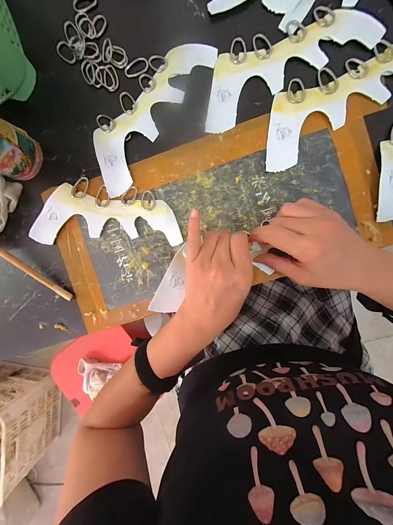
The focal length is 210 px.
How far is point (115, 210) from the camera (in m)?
0.29
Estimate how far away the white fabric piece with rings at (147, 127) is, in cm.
28.2
